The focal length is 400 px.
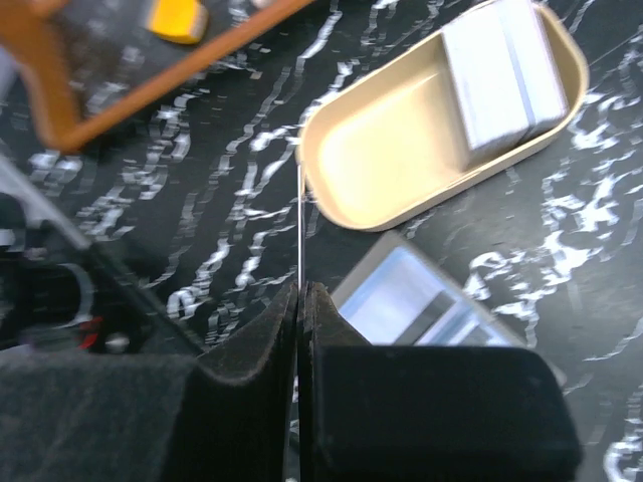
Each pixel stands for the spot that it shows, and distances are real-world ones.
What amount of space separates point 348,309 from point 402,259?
5.6 cm

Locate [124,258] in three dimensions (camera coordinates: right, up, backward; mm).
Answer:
(-202, -14, -401)

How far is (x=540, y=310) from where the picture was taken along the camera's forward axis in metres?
0.274

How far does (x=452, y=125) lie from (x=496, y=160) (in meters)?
0.064

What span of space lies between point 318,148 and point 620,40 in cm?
22.3

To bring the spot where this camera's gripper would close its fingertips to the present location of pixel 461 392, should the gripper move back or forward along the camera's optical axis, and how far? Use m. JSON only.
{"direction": "back", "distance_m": 0.117}

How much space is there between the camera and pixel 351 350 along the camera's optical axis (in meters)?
0.034

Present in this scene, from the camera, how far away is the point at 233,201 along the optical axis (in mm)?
362

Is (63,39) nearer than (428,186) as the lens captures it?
No

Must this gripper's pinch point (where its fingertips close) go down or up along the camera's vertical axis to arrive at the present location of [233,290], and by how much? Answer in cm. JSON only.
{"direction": "down", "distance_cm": 2.5}

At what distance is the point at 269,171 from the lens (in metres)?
0.351

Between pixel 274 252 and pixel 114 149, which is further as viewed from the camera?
pixel 114 149

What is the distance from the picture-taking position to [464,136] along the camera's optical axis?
29.3 centimetres

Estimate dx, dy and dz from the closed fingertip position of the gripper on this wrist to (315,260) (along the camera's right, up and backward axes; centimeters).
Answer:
(0.3, 0.4, -18.2)

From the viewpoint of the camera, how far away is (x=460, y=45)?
0.804 feet

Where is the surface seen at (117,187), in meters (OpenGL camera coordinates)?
(-0.214, 0.060, -0.410)

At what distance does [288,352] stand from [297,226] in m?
0.262

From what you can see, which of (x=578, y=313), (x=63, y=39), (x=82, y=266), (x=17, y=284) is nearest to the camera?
(x=578, y=313)

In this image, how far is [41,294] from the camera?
1.124ft

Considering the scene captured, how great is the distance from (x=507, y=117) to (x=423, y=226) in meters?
0.099

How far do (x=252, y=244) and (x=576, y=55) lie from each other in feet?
0.886

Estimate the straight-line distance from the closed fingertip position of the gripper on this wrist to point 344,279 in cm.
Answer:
17.6

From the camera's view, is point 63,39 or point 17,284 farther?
point 63,39

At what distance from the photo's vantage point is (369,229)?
0.285 m

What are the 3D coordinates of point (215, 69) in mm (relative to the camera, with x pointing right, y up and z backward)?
(-103, 168, -378)

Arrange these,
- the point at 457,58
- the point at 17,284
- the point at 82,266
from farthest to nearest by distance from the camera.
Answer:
1. the point at 82,266
2. the point at 17,284
3. the point at 457,58

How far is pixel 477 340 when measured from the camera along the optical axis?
0.276 meters
